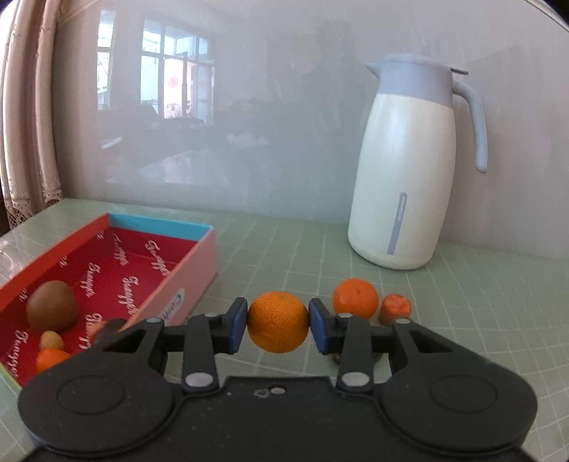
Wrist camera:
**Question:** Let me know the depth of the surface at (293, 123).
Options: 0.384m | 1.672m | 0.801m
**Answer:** 0.384m

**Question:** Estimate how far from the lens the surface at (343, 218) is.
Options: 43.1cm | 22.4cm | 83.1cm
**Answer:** 43.1cm

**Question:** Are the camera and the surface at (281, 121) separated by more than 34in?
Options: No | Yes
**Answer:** No

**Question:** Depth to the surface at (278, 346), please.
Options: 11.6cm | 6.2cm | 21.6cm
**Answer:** 11.6cm

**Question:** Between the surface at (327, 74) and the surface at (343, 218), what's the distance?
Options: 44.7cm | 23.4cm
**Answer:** 23.4cm

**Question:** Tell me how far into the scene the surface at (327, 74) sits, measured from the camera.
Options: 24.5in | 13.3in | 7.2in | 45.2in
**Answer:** 13.3in

